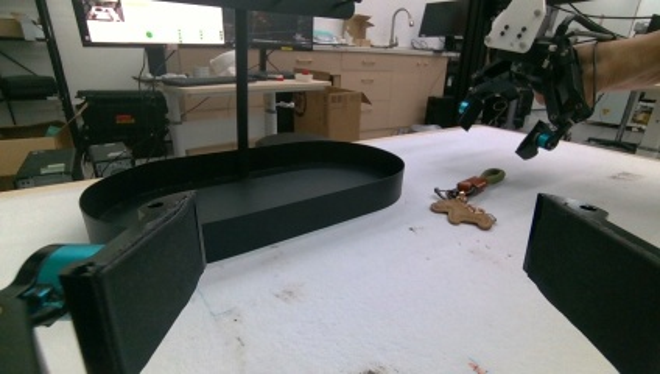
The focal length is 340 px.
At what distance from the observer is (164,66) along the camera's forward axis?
159.7 centimetres

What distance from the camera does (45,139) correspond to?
1.886 meters

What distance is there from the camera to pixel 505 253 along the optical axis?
9.84 inches

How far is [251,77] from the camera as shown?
5.620ft

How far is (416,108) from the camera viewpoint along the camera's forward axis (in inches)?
135.52

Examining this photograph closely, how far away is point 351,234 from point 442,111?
317.5 centimetres

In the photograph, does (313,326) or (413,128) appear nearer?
(313,326)

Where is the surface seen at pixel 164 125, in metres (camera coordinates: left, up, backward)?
(1.202, 0.440, -2.453)

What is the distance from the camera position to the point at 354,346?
0.166 metres

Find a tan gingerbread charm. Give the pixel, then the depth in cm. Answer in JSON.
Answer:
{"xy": [466, 212], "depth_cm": 30.4}

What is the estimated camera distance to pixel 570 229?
0.252ft

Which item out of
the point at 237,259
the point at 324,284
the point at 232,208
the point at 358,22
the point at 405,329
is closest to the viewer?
the point at 405,329

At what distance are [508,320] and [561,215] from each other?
0.438 feet

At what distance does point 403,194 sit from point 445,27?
3358 mm

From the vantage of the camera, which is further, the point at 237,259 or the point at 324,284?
the point at 237,259

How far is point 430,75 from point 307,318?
3.569 meters

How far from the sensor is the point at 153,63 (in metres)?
1.566

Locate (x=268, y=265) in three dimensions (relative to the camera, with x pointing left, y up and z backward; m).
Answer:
(0.040, -0.054, -0.226)
